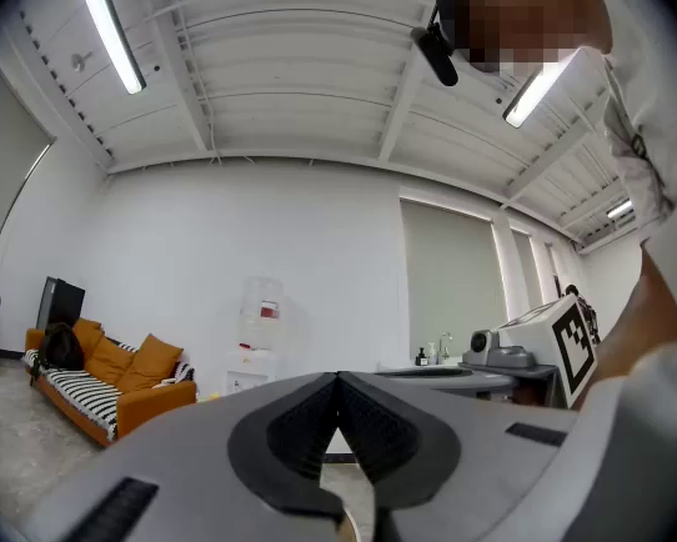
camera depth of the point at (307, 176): 1.9 m.
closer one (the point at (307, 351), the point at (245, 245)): The point at (307, 351).
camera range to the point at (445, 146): 1.8 m.
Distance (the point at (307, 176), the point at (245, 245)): 1.0 m.
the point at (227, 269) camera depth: 1.5 m.
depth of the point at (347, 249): 1.6 m.
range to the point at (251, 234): 1.6 m.
